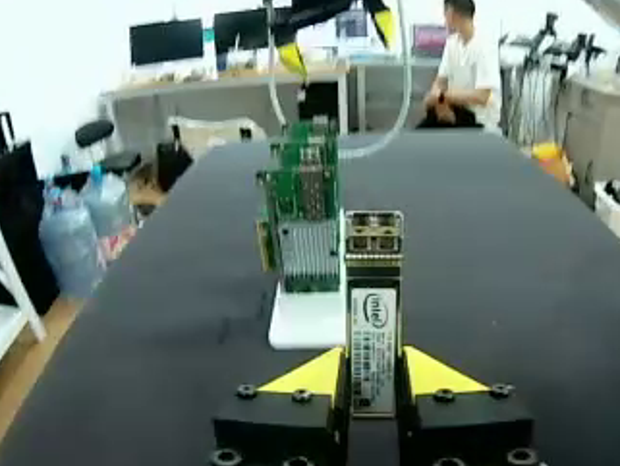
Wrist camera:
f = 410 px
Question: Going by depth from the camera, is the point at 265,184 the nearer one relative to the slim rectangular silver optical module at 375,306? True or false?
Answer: False.

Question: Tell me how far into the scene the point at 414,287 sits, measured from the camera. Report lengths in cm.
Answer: Roughly 41.6 cm.

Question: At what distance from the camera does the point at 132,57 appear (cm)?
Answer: Roughly 274.1 cm.

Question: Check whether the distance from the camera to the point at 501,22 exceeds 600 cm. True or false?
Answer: False.

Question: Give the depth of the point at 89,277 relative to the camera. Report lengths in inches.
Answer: Roughly 66.6 in.

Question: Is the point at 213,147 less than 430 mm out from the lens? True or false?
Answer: False.

